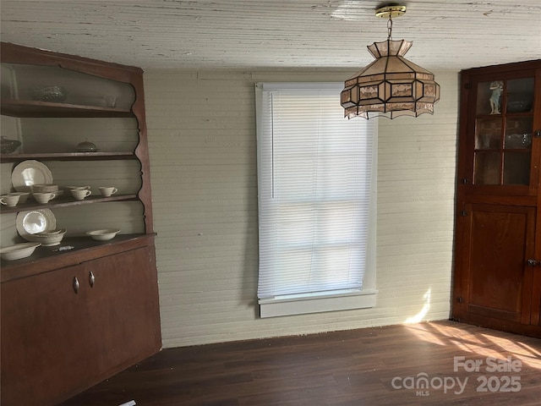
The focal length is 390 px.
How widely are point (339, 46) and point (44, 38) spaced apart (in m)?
1.66

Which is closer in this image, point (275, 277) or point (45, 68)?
point (45, 68)

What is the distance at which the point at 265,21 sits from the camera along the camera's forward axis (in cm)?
190

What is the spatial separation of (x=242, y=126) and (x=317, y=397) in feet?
6.54

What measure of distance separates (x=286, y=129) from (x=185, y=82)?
2.78 feet

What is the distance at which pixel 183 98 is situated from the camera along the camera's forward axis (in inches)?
117

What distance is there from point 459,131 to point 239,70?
1.91 metres

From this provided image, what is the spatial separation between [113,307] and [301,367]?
1.41 m

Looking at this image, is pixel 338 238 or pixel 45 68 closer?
pixel 45 68

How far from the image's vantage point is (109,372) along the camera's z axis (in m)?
2.76

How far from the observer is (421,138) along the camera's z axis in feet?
10.8

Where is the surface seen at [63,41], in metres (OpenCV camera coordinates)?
(-1.13, -0.89, 2.15)

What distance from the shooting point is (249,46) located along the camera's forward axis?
2.37m

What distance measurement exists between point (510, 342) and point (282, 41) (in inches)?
112

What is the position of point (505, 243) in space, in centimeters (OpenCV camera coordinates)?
(192, 33, 319)

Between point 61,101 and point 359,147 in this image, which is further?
point 359,147

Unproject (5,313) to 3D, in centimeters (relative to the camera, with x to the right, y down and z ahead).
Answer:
(-146, 61, 216)

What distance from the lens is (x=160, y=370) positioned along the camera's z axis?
2.84 meters

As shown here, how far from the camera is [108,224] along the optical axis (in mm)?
2975

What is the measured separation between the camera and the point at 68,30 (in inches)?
76.7

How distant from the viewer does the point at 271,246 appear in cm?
316
